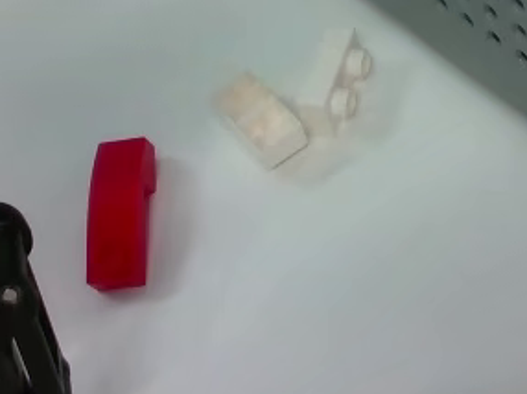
**How broad is the red block at (120, 214)?**
Approx. 17 millimeters.

**Camera-to-pale block at (262, 120) range?**
Approx. 337 millimeters.

**I'm wondering whether the pale block at (262, 120) is less wide than 6.9 millimeters.**
No.

**Length of the red block at (120, 214) (longest side)?**
Approx. 47 millimeters.

**Measure how far the red block at (120, 214) and the pale block at (262, 120) are from each other.**
Approx. 52 millimeters.

**What distance separates the red block at (120, 214) from the camera?**
Approx. 319 millimeters.

